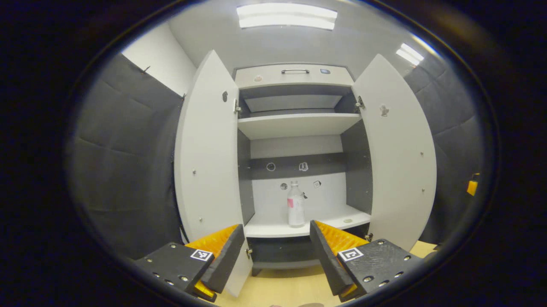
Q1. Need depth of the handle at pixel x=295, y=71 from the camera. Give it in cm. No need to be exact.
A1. 49 cm

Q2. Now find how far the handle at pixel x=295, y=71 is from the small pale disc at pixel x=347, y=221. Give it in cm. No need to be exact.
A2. 74 cm

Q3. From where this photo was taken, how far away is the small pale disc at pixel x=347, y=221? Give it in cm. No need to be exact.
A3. 42 cm

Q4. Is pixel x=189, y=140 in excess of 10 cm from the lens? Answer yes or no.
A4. yes

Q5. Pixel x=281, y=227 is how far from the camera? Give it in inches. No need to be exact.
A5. 19 in

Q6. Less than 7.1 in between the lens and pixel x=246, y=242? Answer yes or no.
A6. no

